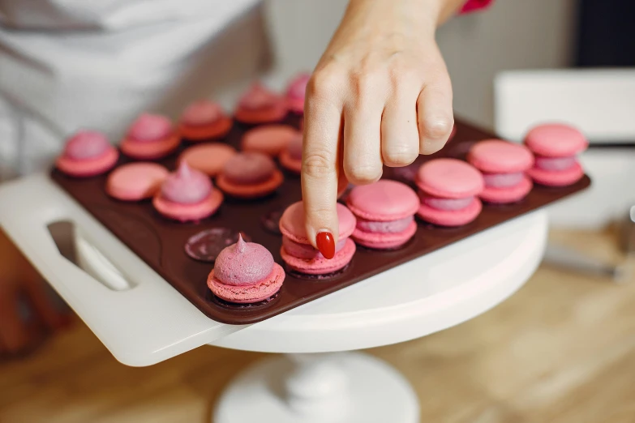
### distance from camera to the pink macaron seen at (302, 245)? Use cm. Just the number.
60.4

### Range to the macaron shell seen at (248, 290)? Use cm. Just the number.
57.6

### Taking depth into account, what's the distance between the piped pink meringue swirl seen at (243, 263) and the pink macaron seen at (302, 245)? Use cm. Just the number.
4.2

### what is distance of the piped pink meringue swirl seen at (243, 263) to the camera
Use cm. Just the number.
57.7

